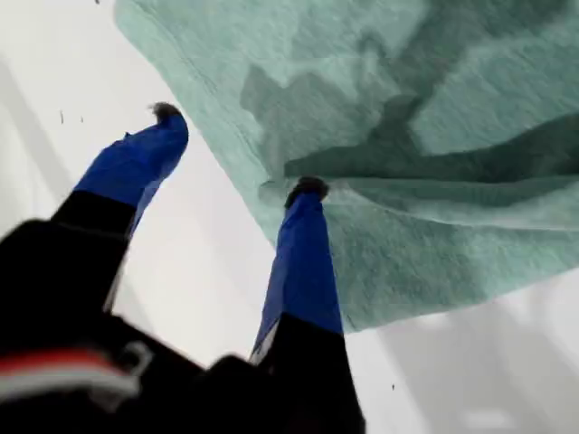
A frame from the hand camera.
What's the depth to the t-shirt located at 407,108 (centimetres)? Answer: 15.2 cm
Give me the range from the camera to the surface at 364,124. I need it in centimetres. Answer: 16.0 cm
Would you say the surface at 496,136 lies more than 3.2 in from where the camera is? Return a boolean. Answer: True
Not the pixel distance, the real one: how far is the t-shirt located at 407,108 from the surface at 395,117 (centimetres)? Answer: 0.5 cm
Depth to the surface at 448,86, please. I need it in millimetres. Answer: 149 mm
